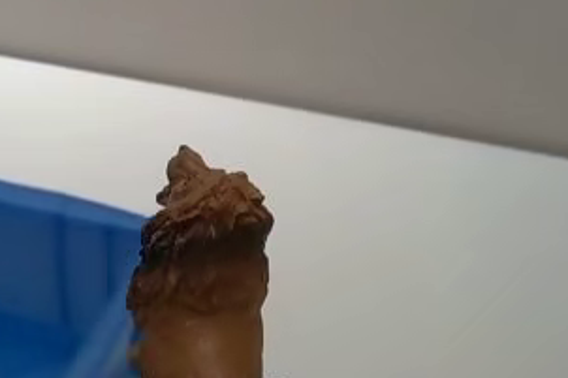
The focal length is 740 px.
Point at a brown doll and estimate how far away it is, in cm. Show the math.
Position in the image: (196, 294)
Edges: (136, 351), (260, 355)
Span in pixels = sqrt((260 - 136)**2 + (355 - 351)**2) = 124 px
Physical span ~ 2.8 cm
Depth = focal length * physical span / span in pixels = 740 * 2.8 / 124 = 16.7 cm
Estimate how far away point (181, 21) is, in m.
0.540
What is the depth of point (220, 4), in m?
0.524
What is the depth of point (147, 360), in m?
0.169
